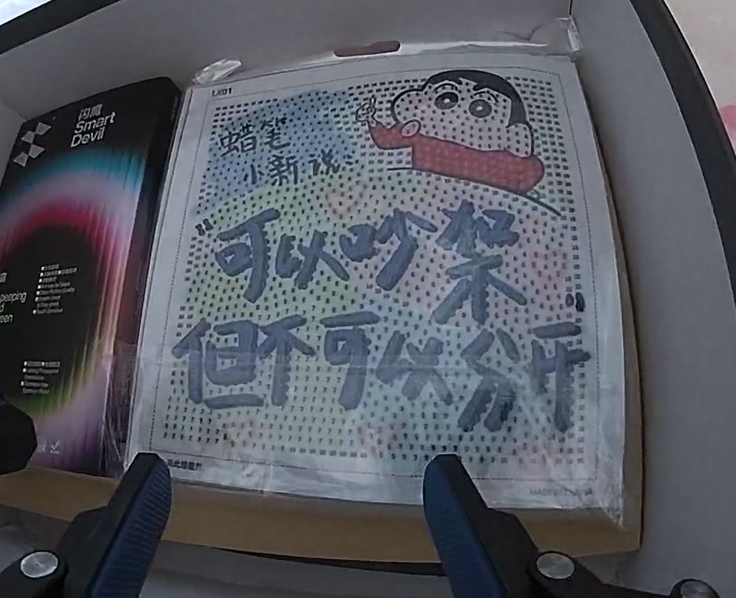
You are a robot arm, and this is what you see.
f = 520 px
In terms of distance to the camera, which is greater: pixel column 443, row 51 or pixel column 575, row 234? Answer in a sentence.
In terms of distance to the camera, between pixel column 443, row 51 and pixel column 575, row 234 the larger belongs to pixel column 443, row 51.
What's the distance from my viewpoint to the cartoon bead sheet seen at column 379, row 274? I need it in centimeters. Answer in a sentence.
The cartoon bead sheet seen at column 379, row 274 is at a depth of 17.2 cm.
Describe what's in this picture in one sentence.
A gripper's two dark fingers are over an open box holding a plastic-wrapped dotted sheet with a cartoon boy and Chinese writing, beside a black Smart Devil package with a rainbow-coloured arc.
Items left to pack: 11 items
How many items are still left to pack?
There are 11 items left to pack.
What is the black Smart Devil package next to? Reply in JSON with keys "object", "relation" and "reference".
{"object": "black Smart Devil package", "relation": "next to", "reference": "plastic-wrapped cartoon sheet"}
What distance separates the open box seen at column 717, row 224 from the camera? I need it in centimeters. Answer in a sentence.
The open box seen at column 717, row 224 lies at roughly 10.6 cm from the camera.
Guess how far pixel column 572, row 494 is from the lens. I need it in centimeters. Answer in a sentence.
Pixel column 572, row 494 is at a depth of 14.2 cm.
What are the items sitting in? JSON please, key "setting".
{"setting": "an open box with pale inner walls"}
